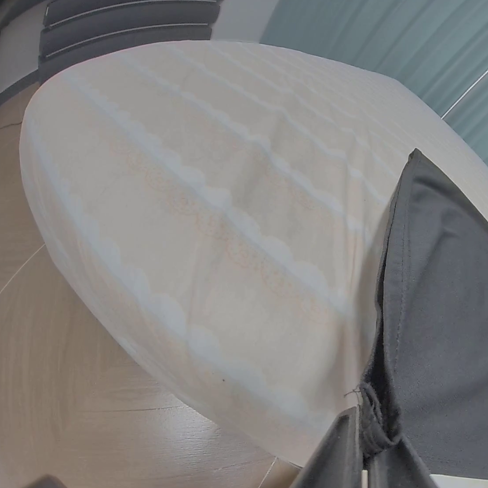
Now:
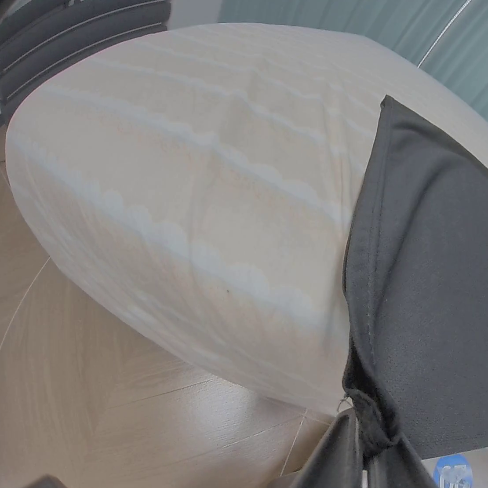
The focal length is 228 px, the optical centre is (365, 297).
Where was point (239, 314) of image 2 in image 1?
[232, 401]
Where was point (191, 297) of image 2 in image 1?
[184, 373]
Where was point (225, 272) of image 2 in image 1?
[223, 363]
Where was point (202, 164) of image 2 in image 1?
[209, 230]
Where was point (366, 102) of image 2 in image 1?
[389, 162]
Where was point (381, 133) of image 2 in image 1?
[399, 205]
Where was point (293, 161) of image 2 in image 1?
[306, 237]
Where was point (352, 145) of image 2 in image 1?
[368, 217]
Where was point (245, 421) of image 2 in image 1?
[217, 453]
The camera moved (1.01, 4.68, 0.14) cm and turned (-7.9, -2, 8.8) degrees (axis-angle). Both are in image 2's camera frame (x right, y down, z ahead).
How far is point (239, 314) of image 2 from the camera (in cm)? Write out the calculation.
Same point in image 1: (232, 401)
Lens distortion: too large to triangulate
Depth ~ 12.9 cm
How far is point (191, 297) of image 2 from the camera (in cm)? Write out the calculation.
Same point in image 1: (184, 373)
Lens distortion: too large to triangulate
Depth ~ 12.5 cm
